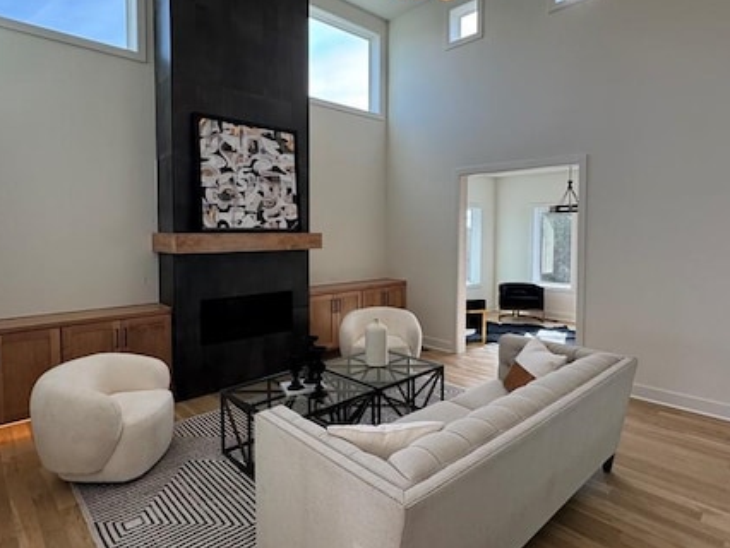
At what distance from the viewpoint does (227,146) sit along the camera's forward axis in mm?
4540

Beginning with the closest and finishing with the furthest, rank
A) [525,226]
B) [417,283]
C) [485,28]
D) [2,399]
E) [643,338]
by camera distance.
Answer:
[2,399] → [643,338] → [485,28] → [417,283] → [525,226]

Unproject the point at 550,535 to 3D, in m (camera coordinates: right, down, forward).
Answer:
(0.96, 1.34, 2.43)

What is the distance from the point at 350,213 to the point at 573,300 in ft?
14.9

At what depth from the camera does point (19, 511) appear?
2.65 m

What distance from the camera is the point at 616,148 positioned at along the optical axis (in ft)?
14.2

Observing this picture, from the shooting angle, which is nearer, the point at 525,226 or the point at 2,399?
the point at 2,399

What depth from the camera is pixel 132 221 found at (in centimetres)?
454

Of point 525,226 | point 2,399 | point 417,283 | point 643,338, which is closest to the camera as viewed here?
point 2,399

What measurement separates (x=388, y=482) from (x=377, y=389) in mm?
1666

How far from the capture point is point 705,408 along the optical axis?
394 cm

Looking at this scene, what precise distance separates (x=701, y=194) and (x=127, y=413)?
186 inches

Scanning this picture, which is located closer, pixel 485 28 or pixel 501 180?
pixel 485 28

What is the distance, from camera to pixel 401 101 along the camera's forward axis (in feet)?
21.0

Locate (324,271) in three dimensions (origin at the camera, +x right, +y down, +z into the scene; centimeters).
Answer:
(-53, -6, 623)

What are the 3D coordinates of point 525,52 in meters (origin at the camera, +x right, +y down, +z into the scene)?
(1.79, -2.48, 4.94)

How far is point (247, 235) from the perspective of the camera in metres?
4.68

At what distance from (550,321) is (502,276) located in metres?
1.27

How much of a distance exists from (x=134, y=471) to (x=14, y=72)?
3.38 meters

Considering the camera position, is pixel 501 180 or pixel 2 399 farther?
pixel 501 180

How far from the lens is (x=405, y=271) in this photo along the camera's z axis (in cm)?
657

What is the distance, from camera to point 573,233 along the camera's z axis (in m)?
8.31

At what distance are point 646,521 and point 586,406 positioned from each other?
0.82 metres
